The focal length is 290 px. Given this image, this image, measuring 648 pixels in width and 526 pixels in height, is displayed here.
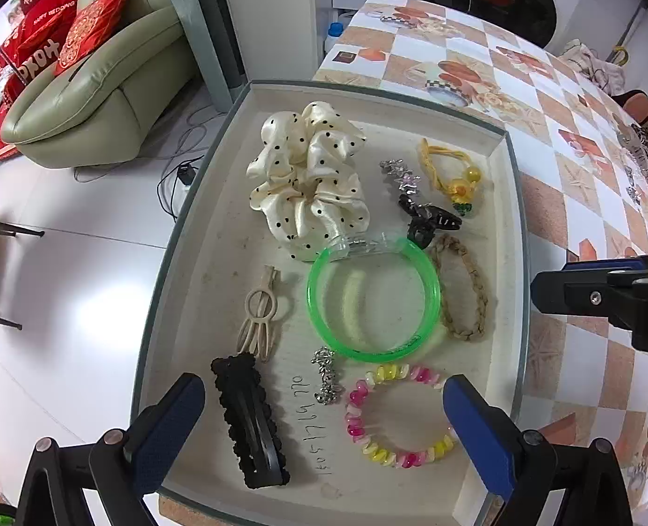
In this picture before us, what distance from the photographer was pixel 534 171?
8.29 inches

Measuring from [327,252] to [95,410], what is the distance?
1.033 metres

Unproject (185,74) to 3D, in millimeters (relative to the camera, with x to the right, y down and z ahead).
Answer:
(-507, -725, 820)

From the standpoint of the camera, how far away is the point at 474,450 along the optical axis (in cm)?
7.0

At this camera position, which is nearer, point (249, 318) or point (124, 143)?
point (249, 318)

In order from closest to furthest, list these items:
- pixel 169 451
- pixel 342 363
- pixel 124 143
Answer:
pixel 169 451 < pixel 342 363 < pixel 124 143

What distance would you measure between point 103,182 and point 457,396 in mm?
1319

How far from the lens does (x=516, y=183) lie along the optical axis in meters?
0.166

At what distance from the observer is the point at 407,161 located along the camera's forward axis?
204mm

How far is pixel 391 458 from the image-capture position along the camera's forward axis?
13.3cm

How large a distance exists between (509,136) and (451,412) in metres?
0.206

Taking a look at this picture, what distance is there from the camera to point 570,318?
16.7 centimetres

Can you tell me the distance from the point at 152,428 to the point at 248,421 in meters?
0.086

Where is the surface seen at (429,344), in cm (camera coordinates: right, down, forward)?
(6.4, 4.8, 16.0)

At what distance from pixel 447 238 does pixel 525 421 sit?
14.5cm

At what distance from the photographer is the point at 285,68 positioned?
844mm

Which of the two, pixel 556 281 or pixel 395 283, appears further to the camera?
pixel 395 283

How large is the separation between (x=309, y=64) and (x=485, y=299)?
0.969 meters

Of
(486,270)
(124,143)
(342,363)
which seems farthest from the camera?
(124,143)

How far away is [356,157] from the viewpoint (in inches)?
8.01

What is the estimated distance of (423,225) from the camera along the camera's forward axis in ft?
0.549

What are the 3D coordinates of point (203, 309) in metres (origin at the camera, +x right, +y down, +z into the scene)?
(-0.076, 0.028, 0.169)

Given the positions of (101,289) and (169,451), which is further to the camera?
(101,289)
